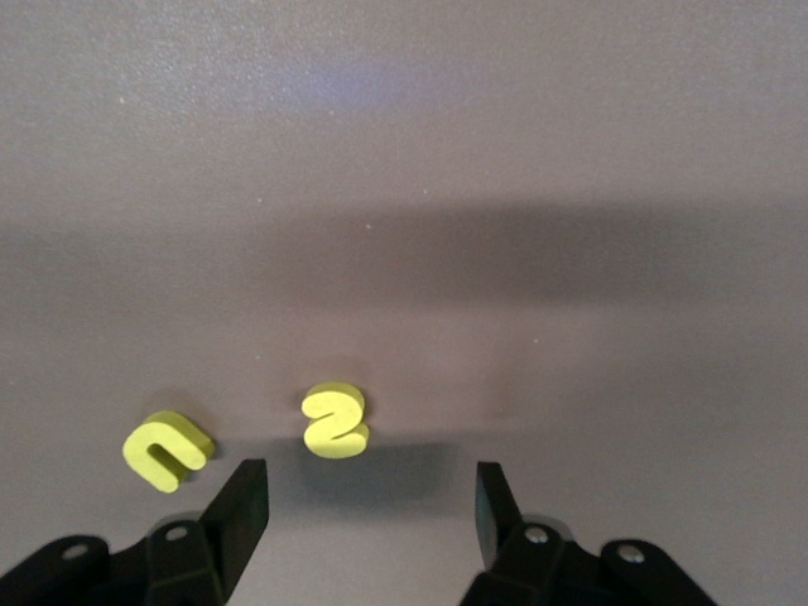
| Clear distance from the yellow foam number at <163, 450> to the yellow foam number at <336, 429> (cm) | 3.3 |
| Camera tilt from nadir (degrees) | 18 |
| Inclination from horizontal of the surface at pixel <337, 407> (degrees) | 4 |
